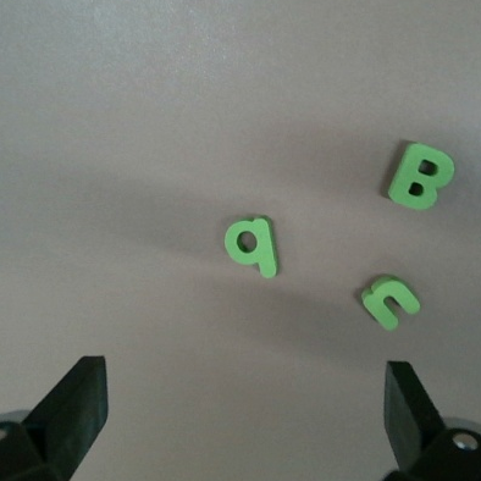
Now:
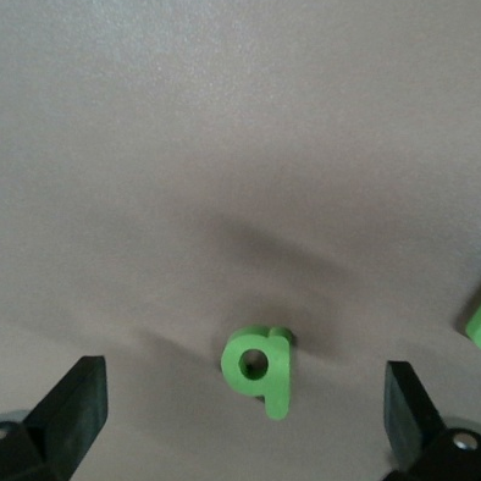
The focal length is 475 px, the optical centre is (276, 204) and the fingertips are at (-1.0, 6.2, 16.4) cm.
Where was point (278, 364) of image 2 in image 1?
[264, 239]
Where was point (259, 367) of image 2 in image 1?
[250, 243]
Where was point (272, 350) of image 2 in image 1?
[258, 230]
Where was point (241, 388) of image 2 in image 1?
[241, 260]
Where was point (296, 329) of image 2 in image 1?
[271, 214]
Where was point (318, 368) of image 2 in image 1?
[292, 238]
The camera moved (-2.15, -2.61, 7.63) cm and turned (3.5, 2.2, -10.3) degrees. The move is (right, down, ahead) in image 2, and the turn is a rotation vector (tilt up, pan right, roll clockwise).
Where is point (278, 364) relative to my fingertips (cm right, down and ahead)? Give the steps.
Same point in image 1: (264, 239)
Lens distortion: small
With the camera's turn undone = (264, 239) rotated by (-3.5, -2.2, 10.3) degrees = (237, 264)
Disparity in y = 264 − 364 = -100 px
Pixels from centre = 264 − 204 = 60 px
Depth = (focal length × move down − pixels from centre × move ahead) / disparity = (475 × (-2.61) − 60 × 7.63) / (-100) = (-1239.75 − 457.8) / (-100) = -1697.55 / (-100) = 17.0 cm
Right of the camera = (x − centre x) × depth / focal length = (278 − 276) × 17.0 / 475 = 0.1 cm
Down from the camera = (y − centre y) × depth / focal length = (364 − 204) × 17.0 / 475 = 5.7 cm
From the fingertips = (right, down, depth) − fingertips = (0.1, 5.7, 17.0) − (-1.0, 6.2, 16.4) = (1.1, -0.5, 0.6) cm
Would closing now pinch that exact spot? maybe
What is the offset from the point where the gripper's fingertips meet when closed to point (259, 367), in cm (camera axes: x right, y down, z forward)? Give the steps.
Same point in image 1: (250, 243)
Lens distortion: small
With the camera's turn undone = (250, 243) rotated by (-3.5, -2.2, 10.3) degrees = (222, 265)
Disparity in y = 265 − 367 = -102 px
Pixels from centre = 265 − 204 = 61 px
Depth = (focal length × move down − pixels from centre × move ahead) / disparity = (475 × (-2.61) − 61 × 7.63) / (-102) = (-1239.75 − 465.43) / (-102) = -1705.18 / (-102) = 16.7 cm
Right of the camera = (x − centre x) × depth / focal length = (259 − 276) × 16.7 / 475 = -0.6 cm
Down from the camera = (y − centre y) × depth / focal length = (367 − 204) × 16.7 / 475 = 5.7 cm
From the fingertips = (right, down, depth) − fingertips = (-0.6, 5.7, 16.7) − (-1.0, 6.2, 16.4) = (0.4, -0.5, 0.3) cm
Would closing now pinch that exact spot? yes
